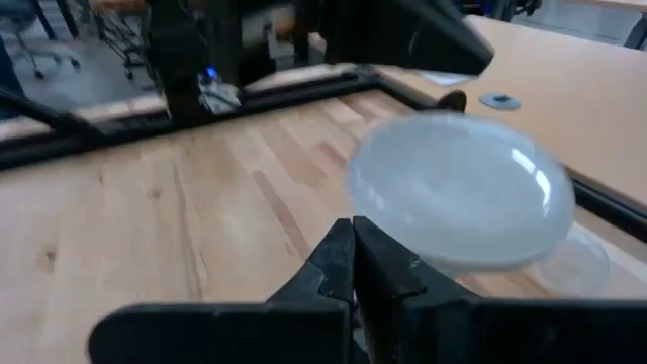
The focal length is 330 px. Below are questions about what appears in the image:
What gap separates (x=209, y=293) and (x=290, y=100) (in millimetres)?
398

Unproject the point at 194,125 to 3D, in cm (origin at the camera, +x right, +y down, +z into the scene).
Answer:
(-21.0, -9.1, 54.0)

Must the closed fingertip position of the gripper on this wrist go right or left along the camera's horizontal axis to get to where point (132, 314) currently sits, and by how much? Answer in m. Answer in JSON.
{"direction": "left", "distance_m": 0.030}

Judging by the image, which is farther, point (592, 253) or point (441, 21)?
point (592, 253)

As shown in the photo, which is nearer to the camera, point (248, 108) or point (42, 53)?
point (248, 108)

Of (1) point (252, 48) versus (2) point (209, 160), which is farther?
(2) point (209, 160)

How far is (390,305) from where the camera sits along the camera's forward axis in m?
0.07

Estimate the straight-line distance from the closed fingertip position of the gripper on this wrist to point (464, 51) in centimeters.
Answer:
10.9

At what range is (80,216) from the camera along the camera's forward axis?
37.0 centimetres

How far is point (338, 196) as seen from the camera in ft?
1.30

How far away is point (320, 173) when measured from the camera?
17.13 inches

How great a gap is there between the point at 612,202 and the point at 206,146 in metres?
0.51

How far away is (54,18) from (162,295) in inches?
83.54

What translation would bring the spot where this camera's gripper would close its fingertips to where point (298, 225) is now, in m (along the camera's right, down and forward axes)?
(-0.036, 0.030, 0.246)

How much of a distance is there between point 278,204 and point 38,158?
361mm

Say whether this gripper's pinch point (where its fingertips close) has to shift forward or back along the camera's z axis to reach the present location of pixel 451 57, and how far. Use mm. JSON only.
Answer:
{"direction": "forward", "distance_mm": 50}

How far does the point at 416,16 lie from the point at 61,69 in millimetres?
3766

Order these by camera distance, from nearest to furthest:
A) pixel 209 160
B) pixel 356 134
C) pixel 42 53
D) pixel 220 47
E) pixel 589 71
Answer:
pixel 220 47 → pixel 209 160 → pixel 356 134 → pixel 589 71 → pixel 42 53

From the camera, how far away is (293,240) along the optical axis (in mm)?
339

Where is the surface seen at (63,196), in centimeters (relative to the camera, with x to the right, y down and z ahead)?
(-31.6, 1.9, 39.9)

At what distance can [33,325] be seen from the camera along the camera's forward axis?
0.27m

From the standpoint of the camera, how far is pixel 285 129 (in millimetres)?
535

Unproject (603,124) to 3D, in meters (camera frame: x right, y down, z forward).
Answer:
(0.473, -0.095, 0.550)

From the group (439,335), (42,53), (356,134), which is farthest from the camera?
(42,53)

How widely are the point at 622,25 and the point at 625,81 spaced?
6.815 feet

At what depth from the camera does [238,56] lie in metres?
0.14

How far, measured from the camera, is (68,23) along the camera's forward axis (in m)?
1.68
